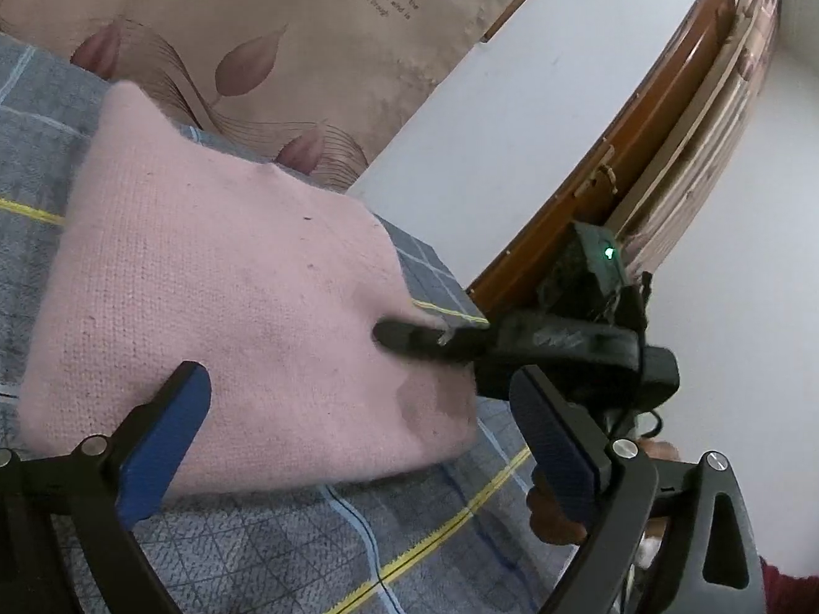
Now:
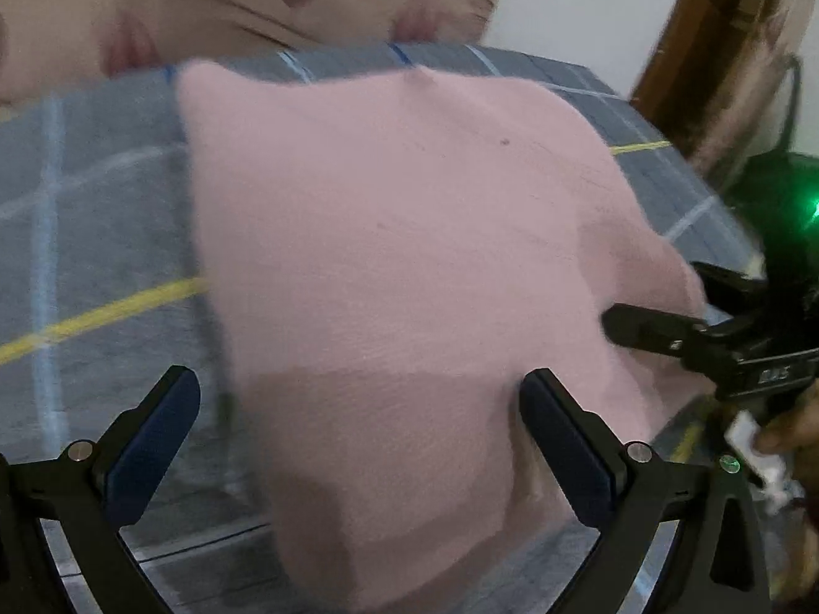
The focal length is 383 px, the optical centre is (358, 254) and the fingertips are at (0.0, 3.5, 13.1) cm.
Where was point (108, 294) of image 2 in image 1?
out of view
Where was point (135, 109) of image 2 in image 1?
[76, 95]
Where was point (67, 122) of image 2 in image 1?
[27, 69]
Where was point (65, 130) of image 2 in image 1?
[23, 73]
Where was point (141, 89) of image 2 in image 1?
[87, 85]
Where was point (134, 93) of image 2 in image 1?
[81, 84]
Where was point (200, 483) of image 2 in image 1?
out of view
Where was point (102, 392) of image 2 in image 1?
out of view
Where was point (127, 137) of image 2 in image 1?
[60, 110]
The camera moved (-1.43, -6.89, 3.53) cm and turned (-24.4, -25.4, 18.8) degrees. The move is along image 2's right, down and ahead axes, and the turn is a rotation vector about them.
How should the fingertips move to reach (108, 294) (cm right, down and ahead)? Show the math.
In image 1: out of view, so can't triangulate
Depth by eye ≈ 15.3 cm
Right of the camera ≈ -11.9 cm
Down from the camera ≈ 1.9 cm
Offset = (right, down, depth) − fingertips = (-11.9, 1.9, 15.3) − (0.0, 3.5, 13.1) = (-11.9, -1.6, 2.2) cm
Between the fingers? no
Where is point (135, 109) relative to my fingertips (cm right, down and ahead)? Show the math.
In image 1: (76, 95)
Lens distortion: too large to triangulate
Depth by eye ≈ 23.0 cm
Right of the camera ≈ -16.3 cm
Down from the camera ≈ -10.6 cm
Offset = (right, down, depth) − fingertips = (-16.3, -10.6, 23.0) − (0.0, 3.5, 13.1) = (-16.3, -14.1, 9.9) cm
Between the fingers? no
